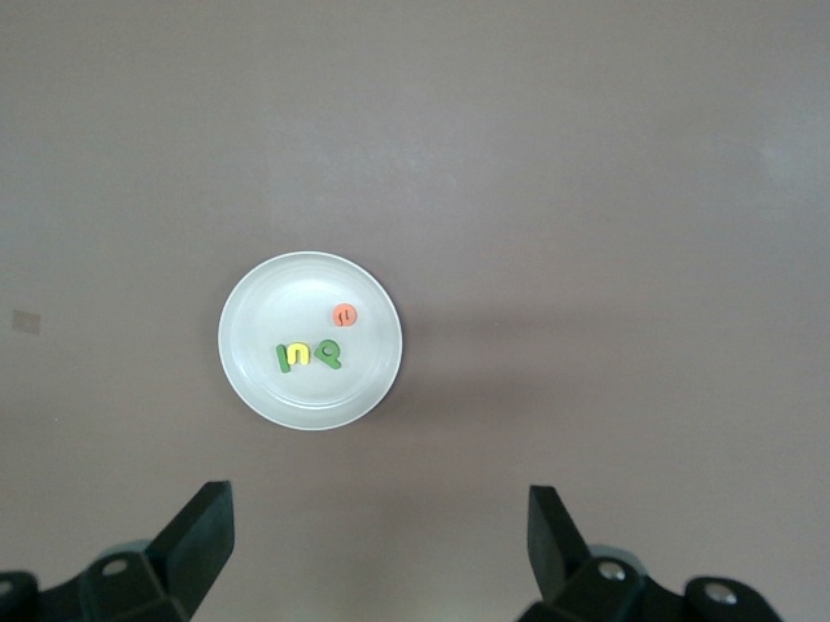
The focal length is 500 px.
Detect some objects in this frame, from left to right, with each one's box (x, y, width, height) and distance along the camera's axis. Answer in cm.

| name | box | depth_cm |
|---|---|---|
| white plate | [218, 251, 184, 179] | 56.4 |
| yellow letter | [287, 342, 23, 23] | 56.1 |
| green letter | [314, 340, 27, 29] | 56.4 |
| orange letter | [333, 303, 25, 24] | 55.9 |

